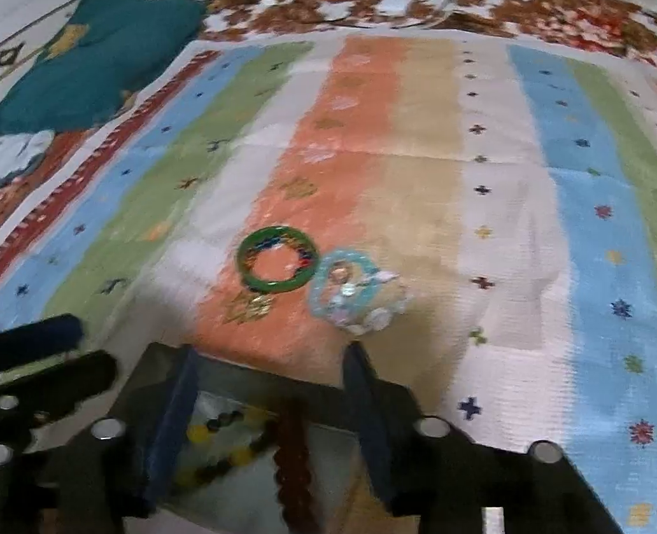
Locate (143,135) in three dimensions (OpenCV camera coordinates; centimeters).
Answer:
(-29.8, -21.8, 56.5)

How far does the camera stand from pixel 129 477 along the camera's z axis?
0.064 meters

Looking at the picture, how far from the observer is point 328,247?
13.93 inches

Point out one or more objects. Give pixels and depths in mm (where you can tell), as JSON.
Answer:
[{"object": "red bead bracelet", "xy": [294, 468]}, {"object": "pale blue-and-shell bracelet", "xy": [352, 293]}, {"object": "striped cloth", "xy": [597, 258], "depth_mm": 303}, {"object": "teal pillow", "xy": [100, 54], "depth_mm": 673}, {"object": "green bangle", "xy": [279, 258]}, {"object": "yellow-and-dark bead bracelet", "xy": [214, 449]}]

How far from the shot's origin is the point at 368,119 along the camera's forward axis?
48.9 centimetres

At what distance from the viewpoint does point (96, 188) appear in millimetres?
480

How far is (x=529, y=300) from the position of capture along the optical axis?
0.937ft

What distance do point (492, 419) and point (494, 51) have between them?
649 millimetres

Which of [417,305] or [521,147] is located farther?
[521,147]

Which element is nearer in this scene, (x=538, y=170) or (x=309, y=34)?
(x=538, y=170)

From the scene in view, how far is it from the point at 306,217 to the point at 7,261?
1.297ft

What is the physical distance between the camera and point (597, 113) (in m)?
0.449

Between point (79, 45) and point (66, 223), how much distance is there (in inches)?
24.43

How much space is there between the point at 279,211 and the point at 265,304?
113 millimetres

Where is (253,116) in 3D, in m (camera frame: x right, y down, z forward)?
(-0.106, -0.219, 0.533)

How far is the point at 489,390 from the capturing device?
0.793 ft

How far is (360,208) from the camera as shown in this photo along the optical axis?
15.01 inches
